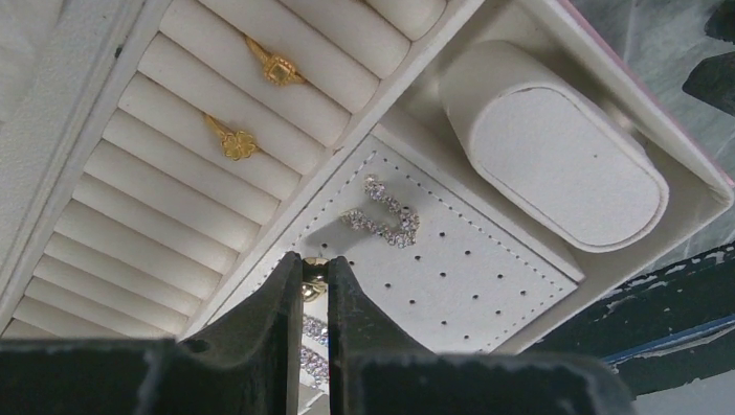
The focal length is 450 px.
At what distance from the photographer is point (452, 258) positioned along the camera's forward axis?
15.8cm

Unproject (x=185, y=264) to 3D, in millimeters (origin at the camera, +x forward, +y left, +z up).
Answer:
(163, 67, -21)

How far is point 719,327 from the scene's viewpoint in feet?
0.979

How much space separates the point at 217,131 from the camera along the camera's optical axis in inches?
5.23

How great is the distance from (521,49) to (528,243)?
64 mm

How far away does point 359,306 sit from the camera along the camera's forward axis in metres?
0.096

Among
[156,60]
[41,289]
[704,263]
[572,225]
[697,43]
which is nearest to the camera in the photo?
[156,60]

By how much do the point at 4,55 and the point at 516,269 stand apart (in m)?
0.154

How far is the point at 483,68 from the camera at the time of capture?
13.5 centimetres

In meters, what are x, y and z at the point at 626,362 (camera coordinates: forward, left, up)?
(0.313, -0.174, -0.104)

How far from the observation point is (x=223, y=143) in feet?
0.438

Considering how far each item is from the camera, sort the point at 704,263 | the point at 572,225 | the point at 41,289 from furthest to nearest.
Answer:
the point at 704,263
the point at 41,289
the point at 572,225

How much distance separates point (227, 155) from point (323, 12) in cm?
5.0

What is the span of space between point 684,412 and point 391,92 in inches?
14.60

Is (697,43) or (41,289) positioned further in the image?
(697,43)

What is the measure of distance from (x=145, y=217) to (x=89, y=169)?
0.023m

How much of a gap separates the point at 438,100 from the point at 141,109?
0.097 m

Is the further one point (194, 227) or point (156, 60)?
point (194, 227)

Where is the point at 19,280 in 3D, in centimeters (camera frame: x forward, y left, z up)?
(15.6, 12.8, -2.7)

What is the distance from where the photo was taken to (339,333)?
0.267ft

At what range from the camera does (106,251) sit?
0.514 ft

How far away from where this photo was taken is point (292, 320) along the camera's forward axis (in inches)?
3.54
